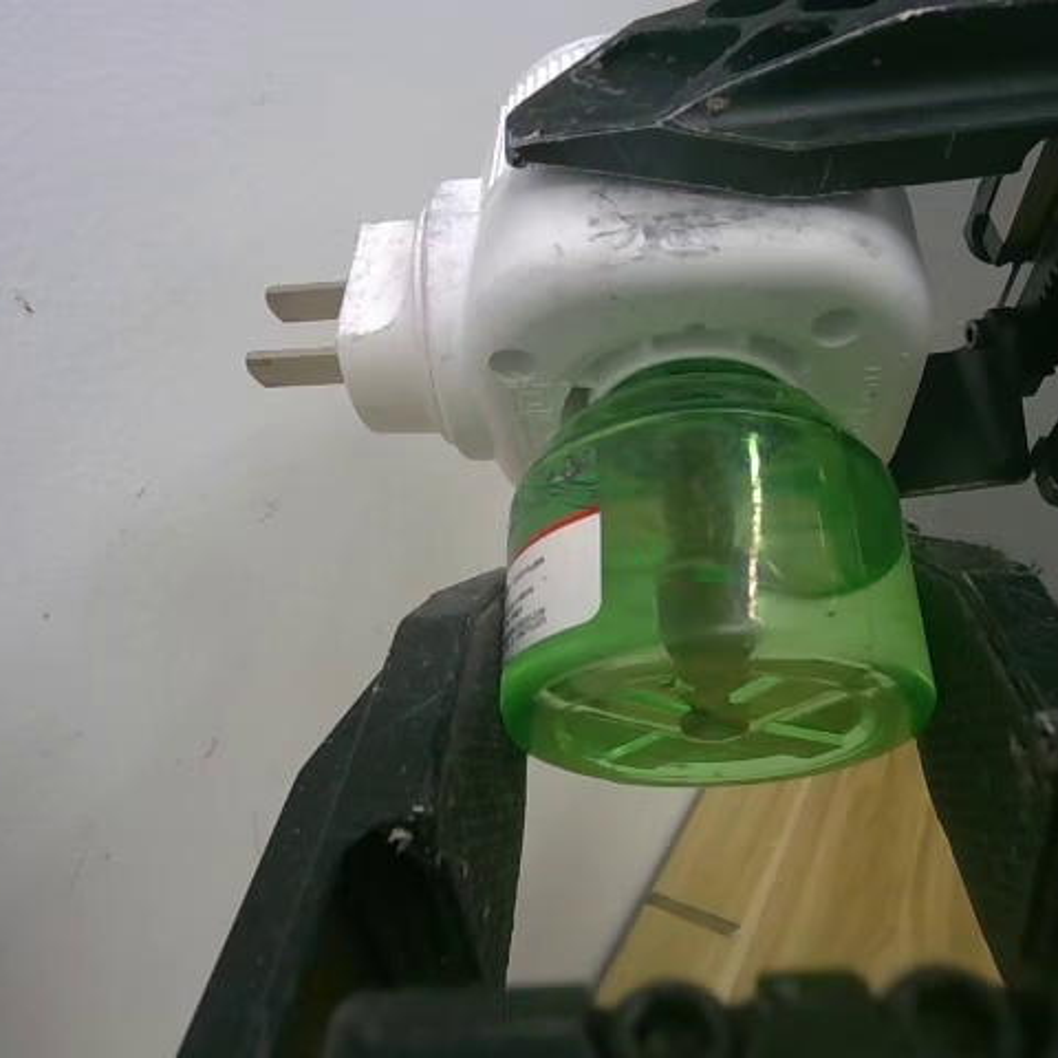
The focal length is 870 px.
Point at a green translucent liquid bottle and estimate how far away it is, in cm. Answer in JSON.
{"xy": [715, 627], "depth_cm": 7.1}
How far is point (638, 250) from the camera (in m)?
0.083
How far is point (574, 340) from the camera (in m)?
0.088
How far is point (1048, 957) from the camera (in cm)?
6.7
